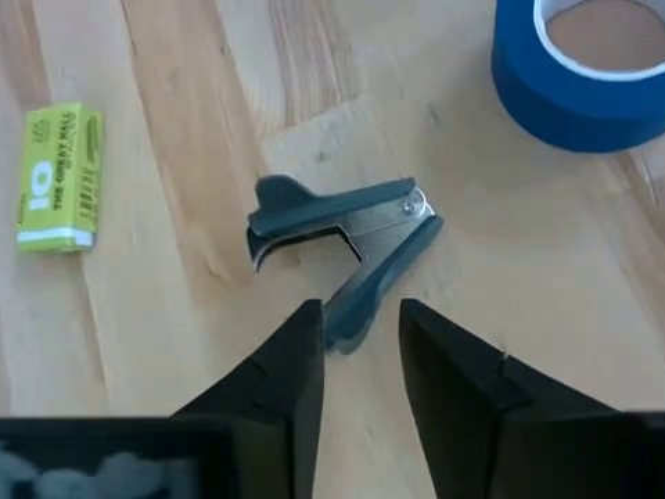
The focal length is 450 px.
Identify whichever of the staple remover located at (345, 237) and the surface at (65, 369) lies farther from the camera.
the surface at (65, 369)

Report the depth value at the surface at (647, 226). Answer in cm.
12.4 cm

Do you think the surface at (71, 233) or the surface at (538, 239) is closer to the camera?
the surface at (538, 239)

What's the distance to the surface at (405, 248) from the camera position (cm)?
13.3 cm

Does the surface at (248, 133) sit beyond the 10 cm mark from the camera?
yes

how far between the staple remover located at (345, 237) and the surface at (538, 239)
Answer in cm.
5.6 cm

